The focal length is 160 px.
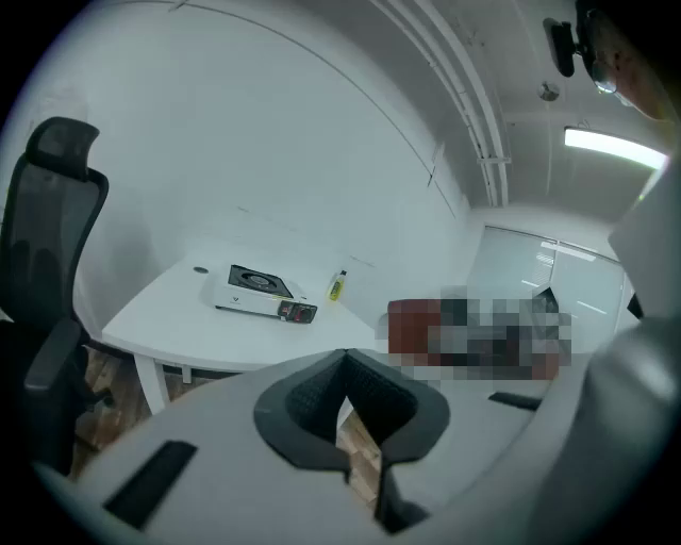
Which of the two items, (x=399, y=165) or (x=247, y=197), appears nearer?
(x=247, y=197)

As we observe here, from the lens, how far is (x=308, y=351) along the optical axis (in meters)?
0.422

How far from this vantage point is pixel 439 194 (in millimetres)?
1515

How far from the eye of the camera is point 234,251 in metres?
0.712

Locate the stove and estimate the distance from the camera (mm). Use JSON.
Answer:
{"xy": [260, 294], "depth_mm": 450}

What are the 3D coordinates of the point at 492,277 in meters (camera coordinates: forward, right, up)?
(1.795, 2.121, -0.078)

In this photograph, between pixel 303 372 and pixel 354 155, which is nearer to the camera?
pixel 303 372

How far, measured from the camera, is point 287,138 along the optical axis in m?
0.671

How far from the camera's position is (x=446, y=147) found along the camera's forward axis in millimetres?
1393

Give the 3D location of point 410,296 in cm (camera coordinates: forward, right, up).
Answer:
(169.7, 75.1, -27.4)

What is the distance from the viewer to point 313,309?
55.9cm

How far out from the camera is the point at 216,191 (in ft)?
1.922

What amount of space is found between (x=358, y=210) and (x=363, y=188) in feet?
0.495

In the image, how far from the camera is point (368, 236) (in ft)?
3.747

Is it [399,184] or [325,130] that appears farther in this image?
[399,184]

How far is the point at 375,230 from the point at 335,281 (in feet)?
1.558

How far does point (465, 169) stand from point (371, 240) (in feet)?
6.864

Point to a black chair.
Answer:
[47,267]

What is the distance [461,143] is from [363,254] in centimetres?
227.2
